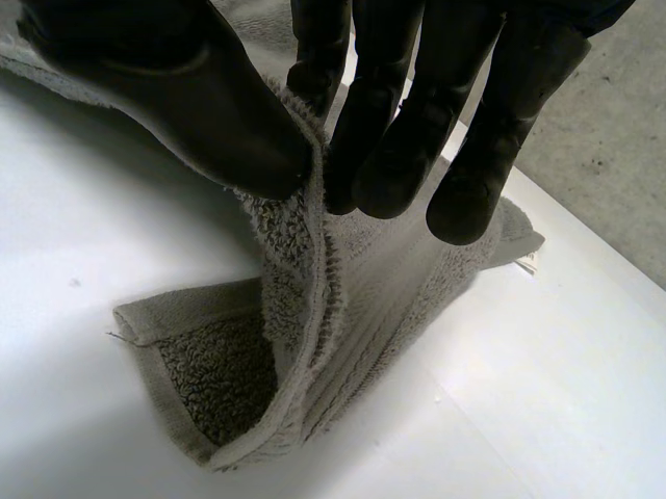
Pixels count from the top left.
From the camera's point of view, is pixel 483,299 or pixel 599,458 farther away? Use a full sentence. Out of pixel 599,458 and pixel 483,299, the one further from the camera is pixel 483,299.
From the camera's point of view, is pixel 594,319 or pixel 616,420 farther away? Use a full sentence. Out of pixel 616,420 and pixel 594,319, the one further from the camera is pixel 594,319.
From the camera's point of view, is pixel 439,416 or pixel 390,455 farther away? Use a full sentence. Out of pixel 390,455 and pixel 439,416, the one further from the camera is pixel 439,416.
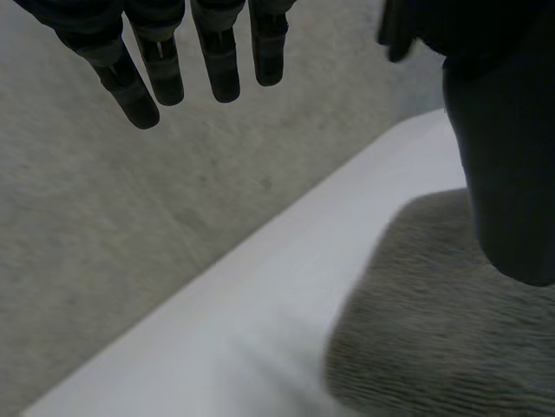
From the camera's point of view, is pixel 79,389 or pixel 191,23 farther away? Use a full sentence. Out of pixel 191,23 and pixel 79,389, the one further from the camera is pixel 191,23.
From the camera's point of view, is pixel 321,184 or pixel 405,198 farther away? Use a full sentence. Out of pixel 405,198 and pixel 321,184, the one further from the camera is pixel 321,184.
From the camera's point of view, is pixel 417,76 or pixel 127,162 farther away? Use a full sentence. Out of pixel 127,162 and pixel 417,76, the one further from the camera is pixel 417,76.
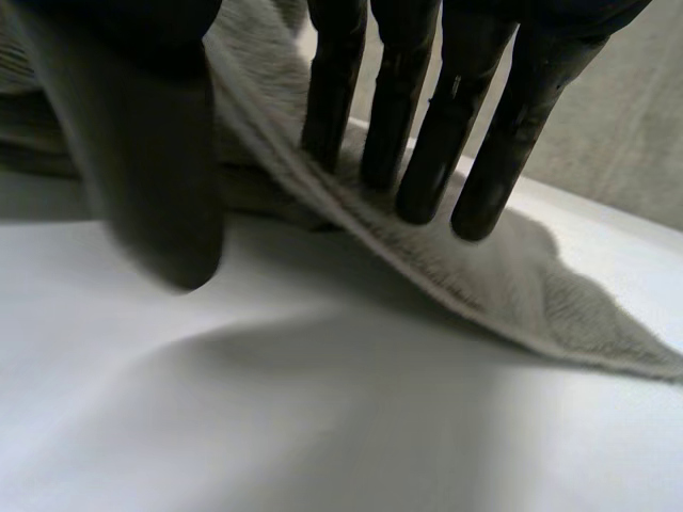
From the camera's point of view, is pixel 633,250 or pixel 651,218 farther away? Use a full sentence. Out of pixel 651,218 and pixel 633,250, the one further from the camera is pixel 651,218.
